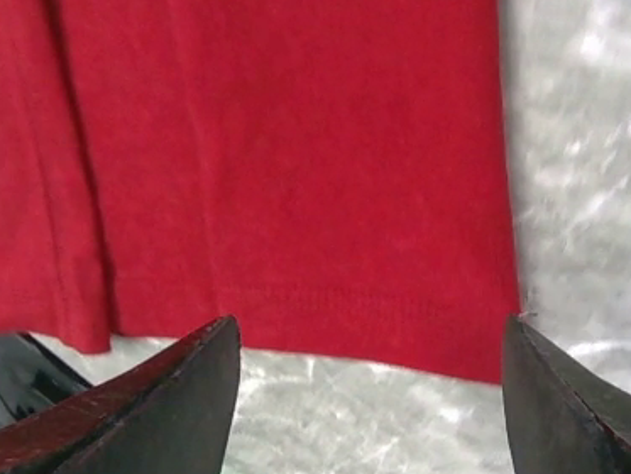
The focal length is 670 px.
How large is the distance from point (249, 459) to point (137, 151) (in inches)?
5.46

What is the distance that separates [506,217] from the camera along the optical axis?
199 millimetres

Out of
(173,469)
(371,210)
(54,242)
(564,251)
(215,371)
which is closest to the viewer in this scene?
(173,469)

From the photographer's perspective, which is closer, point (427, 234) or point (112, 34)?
point (427, 234)

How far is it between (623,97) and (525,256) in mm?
56

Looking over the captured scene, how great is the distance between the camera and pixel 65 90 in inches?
10.33

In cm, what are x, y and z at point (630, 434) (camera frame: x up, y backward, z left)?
(-2.5, -7.9, -3.9)

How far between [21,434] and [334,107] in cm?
14.7

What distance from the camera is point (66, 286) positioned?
0.954 ft

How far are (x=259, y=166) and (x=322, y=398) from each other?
9.5 centimetres

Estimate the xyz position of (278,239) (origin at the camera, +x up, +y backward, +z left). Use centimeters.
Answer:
(-0.1, -23.9, 1.3)

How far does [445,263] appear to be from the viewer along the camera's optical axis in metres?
0.213

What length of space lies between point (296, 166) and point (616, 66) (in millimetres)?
104

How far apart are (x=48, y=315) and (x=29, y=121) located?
0.088m

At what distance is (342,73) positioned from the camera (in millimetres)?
207

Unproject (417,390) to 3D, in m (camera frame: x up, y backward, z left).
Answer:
(-0.056, -0.240, -0.037)

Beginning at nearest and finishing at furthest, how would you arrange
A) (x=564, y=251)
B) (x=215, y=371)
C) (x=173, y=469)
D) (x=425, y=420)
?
(x=173, y=469), (x=215, y=371), (x=564, y=251), (x=425, y=420)

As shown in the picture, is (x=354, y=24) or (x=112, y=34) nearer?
(x=354, y=24)

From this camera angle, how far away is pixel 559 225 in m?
0.196

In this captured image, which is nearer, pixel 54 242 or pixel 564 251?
pixel 564 251

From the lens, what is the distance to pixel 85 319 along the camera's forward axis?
11.42 inches

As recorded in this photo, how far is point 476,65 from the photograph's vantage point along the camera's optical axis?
0.186 meters

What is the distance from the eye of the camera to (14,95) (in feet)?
0.897
